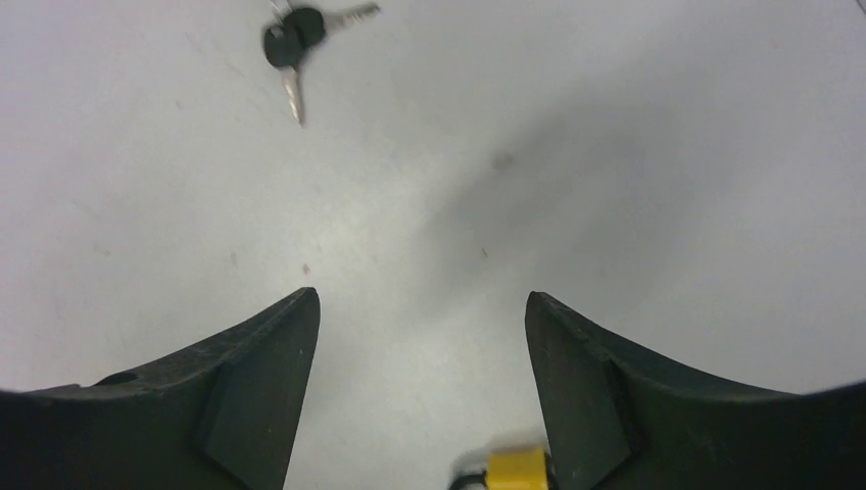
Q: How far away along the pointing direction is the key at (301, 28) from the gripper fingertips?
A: Roughly 0.162 meters.
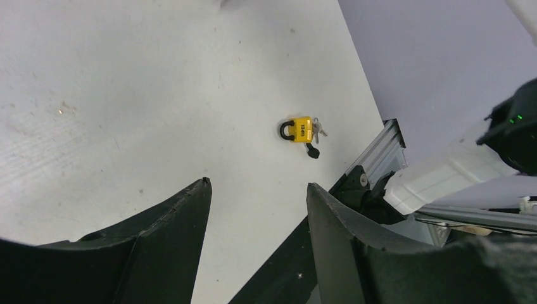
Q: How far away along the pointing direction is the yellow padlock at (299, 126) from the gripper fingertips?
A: Roughly 0.274 meters.
